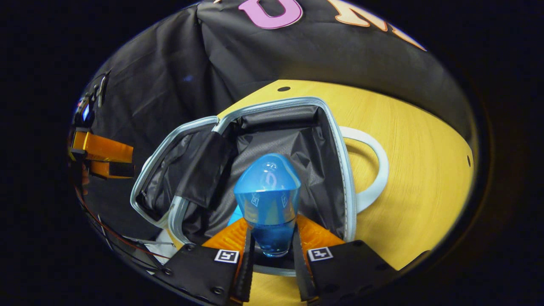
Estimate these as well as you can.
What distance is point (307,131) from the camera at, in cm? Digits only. 27.9
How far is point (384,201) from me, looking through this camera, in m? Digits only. 0.162
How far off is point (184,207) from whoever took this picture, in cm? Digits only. 16.1
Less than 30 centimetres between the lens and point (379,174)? yep
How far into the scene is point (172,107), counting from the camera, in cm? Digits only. 69.7
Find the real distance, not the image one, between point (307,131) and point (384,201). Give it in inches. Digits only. 8.6
